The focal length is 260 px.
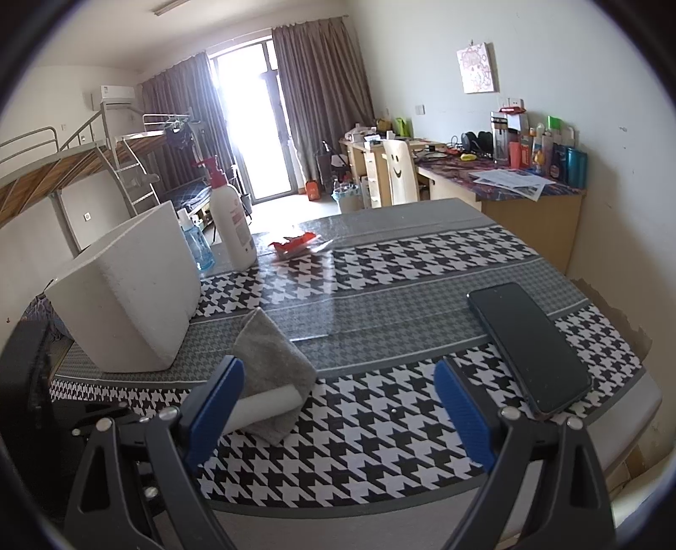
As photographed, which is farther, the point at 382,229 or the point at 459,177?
the point at 459,177

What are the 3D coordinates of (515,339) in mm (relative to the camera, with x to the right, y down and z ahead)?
(163, 48, 195)

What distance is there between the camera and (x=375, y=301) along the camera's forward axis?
0.988ft

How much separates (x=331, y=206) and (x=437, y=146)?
1.62m

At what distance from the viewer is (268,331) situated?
8.92 inches

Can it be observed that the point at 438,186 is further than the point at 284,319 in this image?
Yes

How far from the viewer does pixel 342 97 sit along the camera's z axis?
2.92 metres

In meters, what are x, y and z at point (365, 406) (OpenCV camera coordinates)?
(0.021, 0.096, 0.194)

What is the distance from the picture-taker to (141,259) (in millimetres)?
233

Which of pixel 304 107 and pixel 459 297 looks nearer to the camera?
pixel 459 297

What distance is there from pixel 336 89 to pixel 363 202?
1924 mm

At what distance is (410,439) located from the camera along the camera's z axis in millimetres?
163

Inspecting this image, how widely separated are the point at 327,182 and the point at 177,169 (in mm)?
2400

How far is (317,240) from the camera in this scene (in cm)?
45.5

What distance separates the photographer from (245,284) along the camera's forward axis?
0.39 metres

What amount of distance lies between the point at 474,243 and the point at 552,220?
20.78 inches

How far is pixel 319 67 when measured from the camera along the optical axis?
103.59 inches
